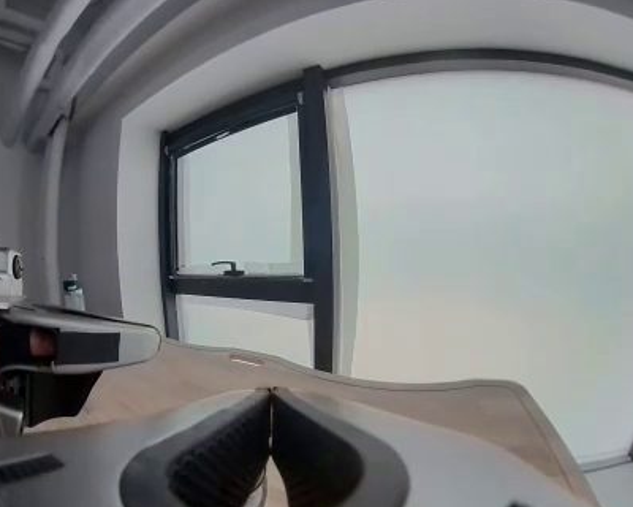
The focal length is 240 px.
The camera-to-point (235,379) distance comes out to 49.7cm.
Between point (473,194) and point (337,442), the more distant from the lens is point (473,194).
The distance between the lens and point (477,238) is 80.1cm.
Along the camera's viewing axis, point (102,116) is 100.7cm out.
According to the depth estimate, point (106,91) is 92.0cm from the camera.
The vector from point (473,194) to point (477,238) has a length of 15.6cm.
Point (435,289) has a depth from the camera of 84.5cm.
